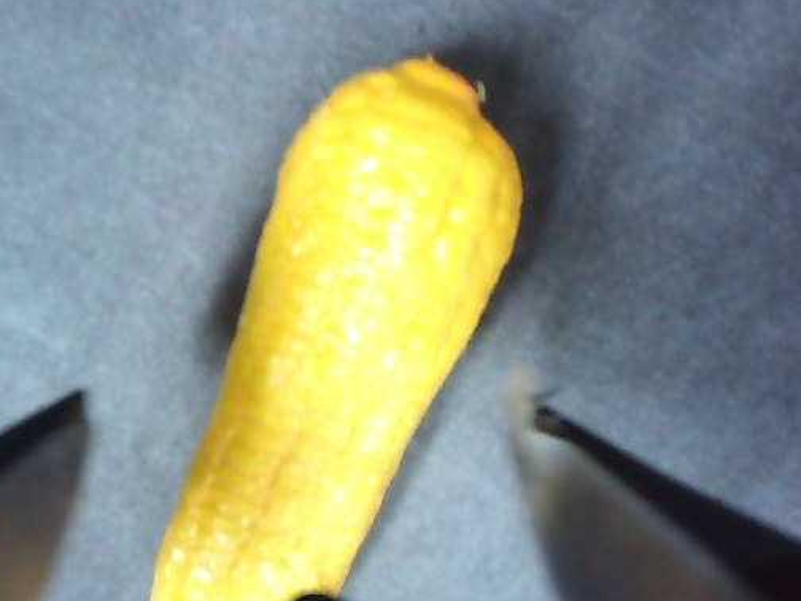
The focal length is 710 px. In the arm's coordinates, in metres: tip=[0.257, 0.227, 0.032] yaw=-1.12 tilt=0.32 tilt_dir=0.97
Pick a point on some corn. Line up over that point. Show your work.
Corn: at (340, 371)
Going straight down, the gripper lands at: (304, 409)
Offset right in the picture ≈ 0.008 m
Offset up in the picture ≈ 0.013 m
Picture right, in the arm's axes = (cos(yaw), sin(yaw)) = (cos(-1.12), sin(-1.12)) = (0.436, -0.900)
Picture up, in the arm's axes = (-sin(yaw), cos(yaw)) = (0.900, 0.436)
Move = offset right * picture right + offset up * picture up = 0.008 * (0.436, -0.900) + 0.013 * (0.900, 0.436) = (0.015, -0.002) m
New position = tip + move = (0.257, 0.227) + (0.015, -0.002) = (0.272, 0.225) m
Length of the move = sqrt(0.015^2 + (-0.002)^2) = 0.015 m
Already lined up (within 0.02 m)? 0.015 < 0.02, so yes
